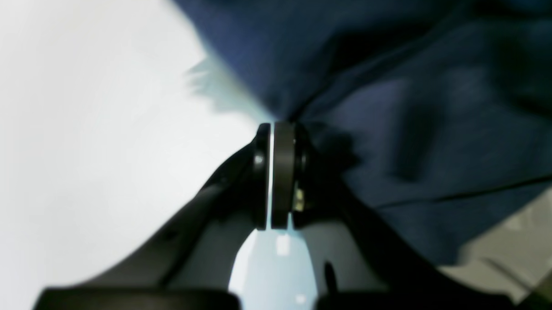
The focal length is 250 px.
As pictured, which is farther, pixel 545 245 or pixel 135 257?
pixel 545 245

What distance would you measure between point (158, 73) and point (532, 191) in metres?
0.237

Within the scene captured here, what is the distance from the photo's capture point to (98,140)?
0.185 meters

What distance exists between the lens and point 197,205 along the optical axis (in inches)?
2.76

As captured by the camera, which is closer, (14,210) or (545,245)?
(545,245)

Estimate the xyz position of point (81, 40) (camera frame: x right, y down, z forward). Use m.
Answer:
(-0.145, -0.085, 0.186)

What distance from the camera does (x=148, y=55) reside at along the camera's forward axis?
0.573ft

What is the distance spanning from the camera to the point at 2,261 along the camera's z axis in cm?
20.8

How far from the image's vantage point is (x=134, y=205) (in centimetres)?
17.9

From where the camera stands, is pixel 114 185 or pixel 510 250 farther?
pixel 114 185

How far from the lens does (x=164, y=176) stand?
6.83 inches

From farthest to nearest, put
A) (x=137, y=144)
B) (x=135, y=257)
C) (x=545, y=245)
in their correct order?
(x=137, y=144)
(x=545, y=245)
(x=135, y=257)

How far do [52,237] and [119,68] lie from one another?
143 mm

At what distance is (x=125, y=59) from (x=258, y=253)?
0.164 meters

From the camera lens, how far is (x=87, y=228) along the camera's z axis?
0.189m

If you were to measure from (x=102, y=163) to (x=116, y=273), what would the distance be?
165 mm

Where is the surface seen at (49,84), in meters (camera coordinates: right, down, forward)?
(-0.174, -0.054, 0.193)

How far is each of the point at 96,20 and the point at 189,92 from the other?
0.309 ft

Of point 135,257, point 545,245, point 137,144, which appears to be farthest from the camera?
point 137,144

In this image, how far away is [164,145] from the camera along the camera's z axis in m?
0.173

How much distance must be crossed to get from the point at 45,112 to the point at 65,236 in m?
0.098

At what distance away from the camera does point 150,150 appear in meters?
0.176

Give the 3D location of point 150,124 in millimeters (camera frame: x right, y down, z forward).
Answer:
(-88, -21, 175)
